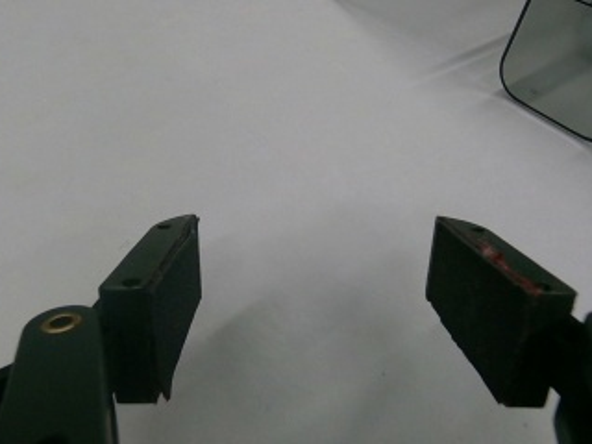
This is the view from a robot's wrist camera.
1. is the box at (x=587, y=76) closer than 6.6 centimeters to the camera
No
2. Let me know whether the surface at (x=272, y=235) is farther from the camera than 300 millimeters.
No
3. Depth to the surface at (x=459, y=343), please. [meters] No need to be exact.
0.09 meters
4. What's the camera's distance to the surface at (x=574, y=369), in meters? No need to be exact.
0.06 meters
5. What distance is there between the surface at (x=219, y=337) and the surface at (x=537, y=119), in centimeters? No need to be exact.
16 centimeters
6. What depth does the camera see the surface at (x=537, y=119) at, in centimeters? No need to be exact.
18 centimeters
